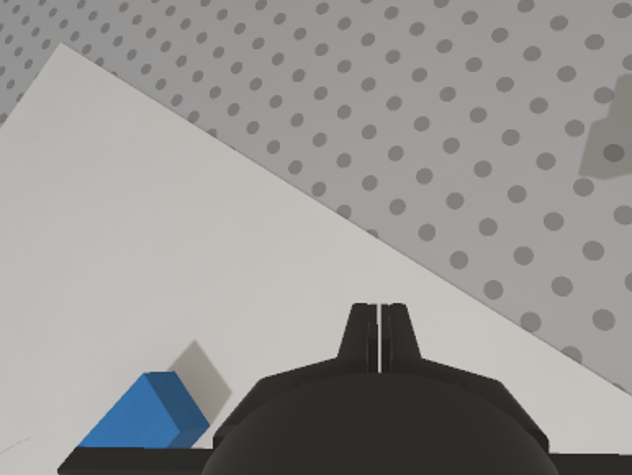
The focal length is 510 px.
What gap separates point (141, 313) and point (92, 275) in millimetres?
49

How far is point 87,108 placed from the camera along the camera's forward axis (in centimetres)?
38.4

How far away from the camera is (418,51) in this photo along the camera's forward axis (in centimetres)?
28.2

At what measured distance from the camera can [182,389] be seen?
29.4 centimetres

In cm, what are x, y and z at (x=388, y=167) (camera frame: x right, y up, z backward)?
(4.0, 3.8, -27.5)

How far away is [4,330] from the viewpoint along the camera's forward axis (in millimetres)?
366

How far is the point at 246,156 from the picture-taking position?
31.6cm

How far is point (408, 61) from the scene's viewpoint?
0.929 feet

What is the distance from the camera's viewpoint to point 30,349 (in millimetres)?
352

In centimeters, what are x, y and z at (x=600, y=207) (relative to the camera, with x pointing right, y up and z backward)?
(13.1, 1.4, -22.6)

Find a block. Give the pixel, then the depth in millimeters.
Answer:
[151, 416], 273 millimeters

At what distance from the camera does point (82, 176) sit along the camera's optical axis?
0.37 metres
